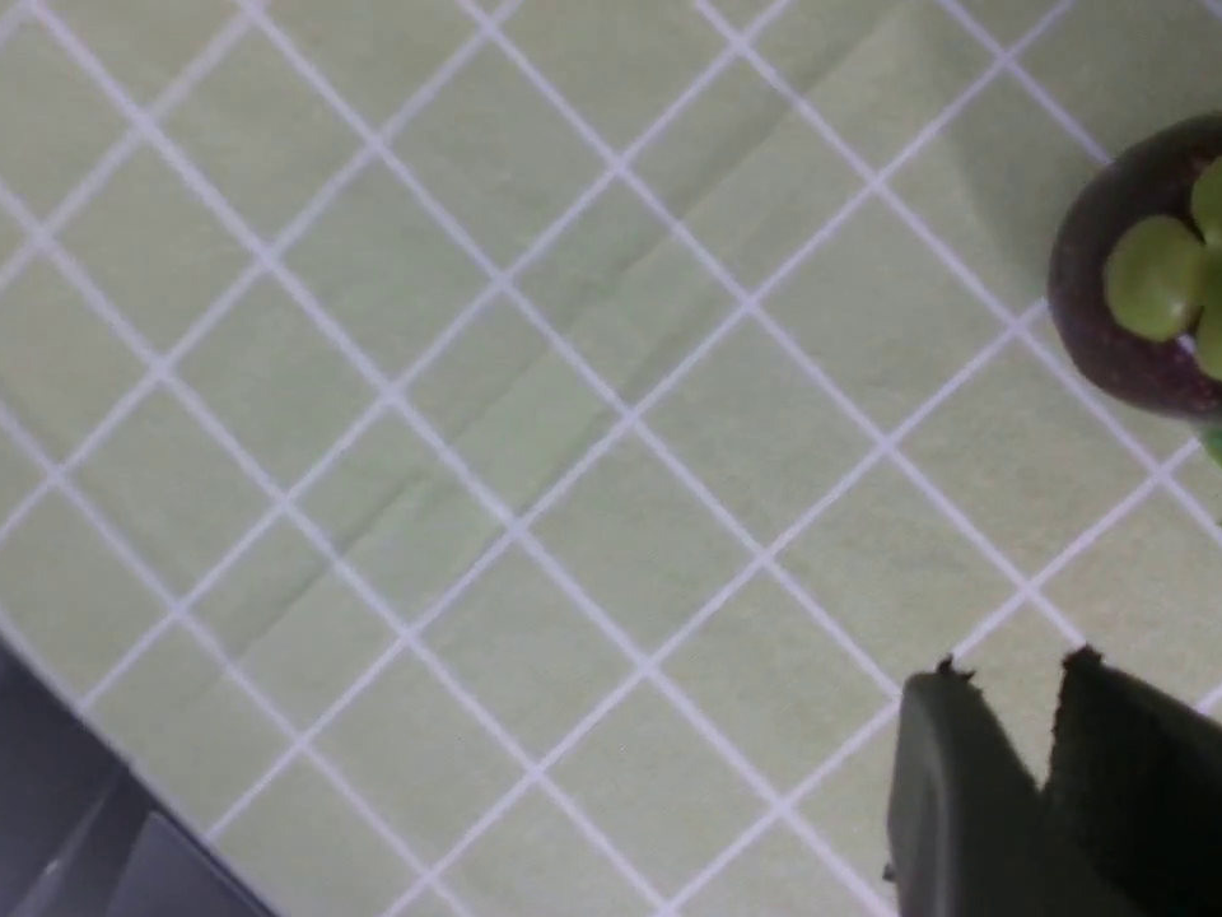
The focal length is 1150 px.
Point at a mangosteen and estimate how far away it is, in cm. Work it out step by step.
Position in the image: (1200, 252)
Edge pixels: (1199, 117), (1199, 424)
Apparent size = 424 − 117 = 307 px
Physical size ≈ 6.1 cm
Distance = focal length × physical size / apparent size = 1150 × 6.1 / 307 = 22.9 cm
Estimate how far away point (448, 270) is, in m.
0.300
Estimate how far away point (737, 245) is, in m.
0.289
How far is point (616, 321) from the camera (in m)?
0.294
